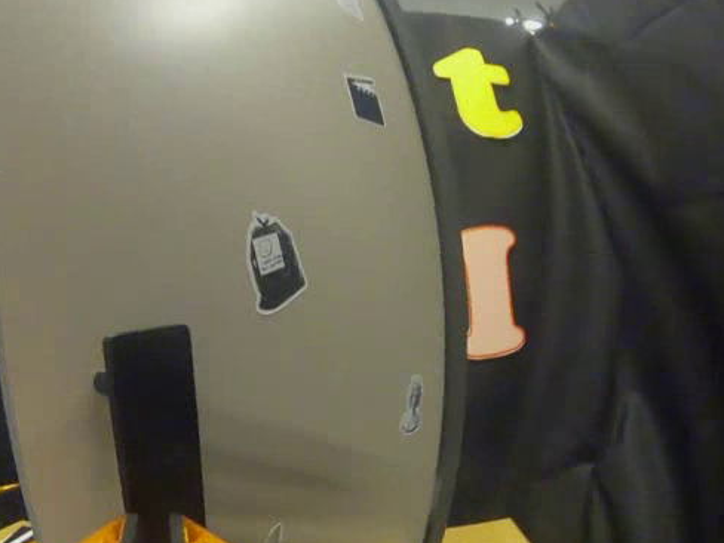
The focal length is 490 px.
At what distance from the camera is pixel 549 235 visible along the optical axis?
105.4 cm

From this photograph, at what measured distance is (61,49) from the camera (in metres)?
0.113

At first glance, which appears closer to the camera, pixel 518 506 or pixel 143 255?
pixel 143 255

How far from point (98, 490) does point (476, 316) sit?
94.5cm

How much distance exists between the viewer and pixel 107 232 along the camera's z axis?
12.1cm

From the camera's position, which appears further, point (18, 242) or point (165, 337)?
point (165, 337)

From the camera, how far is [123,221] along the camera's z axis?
125mm

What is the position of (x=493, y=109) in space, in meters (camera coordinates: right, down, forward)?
(0.349, -0.430, 1.060)

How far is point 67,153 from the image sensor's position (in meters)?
0.114

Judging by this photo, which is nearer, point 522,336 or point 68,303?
point 68,303

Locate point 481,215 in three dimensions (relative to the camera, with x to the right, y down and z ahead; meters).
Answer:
(0.269, -0.137, 1.017)

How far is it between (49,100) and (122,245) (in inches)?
2.25

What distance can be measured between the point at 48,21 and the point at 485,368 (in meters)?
1.011

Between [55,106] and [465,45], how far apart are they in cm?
119.9

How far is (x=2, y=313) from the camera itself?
9.6 centimetres

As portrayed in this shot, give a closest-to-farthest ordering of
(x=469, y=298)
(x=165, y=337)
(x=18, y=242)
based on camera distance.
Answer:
(x=18, y=242) → (x=165, y=337) → (x=469, y=298)

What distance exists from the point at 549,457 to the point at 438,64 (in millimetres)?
1031

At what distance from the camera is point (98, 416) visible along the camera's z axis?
11.3cm

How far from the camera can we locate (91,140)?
0.393 ft

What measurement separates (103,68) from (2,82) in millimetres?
33

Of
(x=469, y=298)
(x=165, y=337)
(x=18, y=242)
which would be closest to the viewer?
(x=18, y=242)

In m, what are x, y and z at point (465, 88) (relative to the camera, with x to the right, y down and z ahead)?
(0.286, -0.483, 1.054)

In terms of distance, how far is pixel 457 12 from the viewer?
3.610 ft
